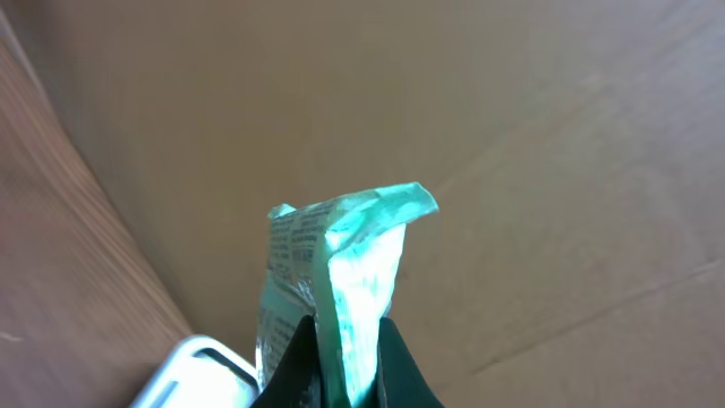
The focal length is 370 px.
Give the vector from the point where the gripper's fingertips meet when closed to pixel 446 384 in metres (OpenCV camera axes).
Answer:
(0.074, 0.119, 0.214)

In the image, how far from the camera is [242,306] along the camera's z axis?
38.1 centimetres

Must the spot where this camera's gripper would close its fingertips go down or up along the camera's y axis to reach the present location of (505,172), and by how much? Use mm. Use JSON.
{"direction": "up", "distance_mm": 57}

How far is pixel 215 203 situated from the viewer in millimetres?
381

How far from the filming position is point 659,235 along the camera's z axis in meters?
0.243

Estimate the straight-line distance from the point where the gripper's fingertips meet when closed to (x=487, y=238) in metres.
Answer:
0.214

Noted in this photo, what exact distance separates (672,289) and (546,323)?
8.3 centimetres

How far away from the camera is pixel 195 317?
402 millimetres

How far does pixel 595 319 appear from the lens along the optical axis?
0.263 metres

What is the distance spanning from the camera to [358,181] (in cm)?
31.8

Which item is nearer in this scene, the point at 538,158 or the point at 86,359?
the point at 538,158

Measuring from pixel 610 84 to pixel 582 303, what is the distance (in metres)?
0.154

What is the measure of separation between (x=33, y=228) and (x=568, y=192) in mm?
456

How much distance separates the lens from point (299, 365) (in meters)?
0.068

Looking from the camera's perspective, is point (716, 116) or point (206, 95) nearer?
point (716, 116)

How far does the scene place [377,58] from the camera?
30.0cm

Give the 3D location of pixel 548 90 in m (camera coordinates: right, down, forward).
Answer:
(0.134, -0.079, 0.257)

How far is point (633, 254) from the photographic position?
0.250 metres

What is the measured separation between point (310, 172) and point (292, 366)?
0.903 feet

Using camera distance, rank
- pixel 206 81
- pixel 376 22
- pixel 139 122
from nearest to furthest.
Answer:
pixel 376 22
pixel 206 81
pixel 139 122

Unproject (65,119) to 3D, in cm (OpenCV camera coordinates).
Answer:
(-35.2, -9.9, 43.5)

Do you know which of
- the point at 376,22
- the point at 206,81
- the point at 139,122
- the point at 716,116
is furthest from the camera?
the point at 139,122

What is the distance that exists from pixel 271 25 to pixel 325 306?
32.4cm

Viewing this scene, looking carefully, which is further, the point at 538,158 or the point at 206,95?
the point at 206,95

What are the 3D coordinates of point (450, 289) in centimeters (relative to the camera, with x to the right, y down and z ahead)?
(7.4, 7.1, 29.9)

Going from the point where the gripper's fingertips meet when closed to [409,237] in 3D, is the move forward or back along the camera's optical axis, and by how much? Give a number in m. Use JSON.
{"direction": "forward", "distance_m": 0.211}

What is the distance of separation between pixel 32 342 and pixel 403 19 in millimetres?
386
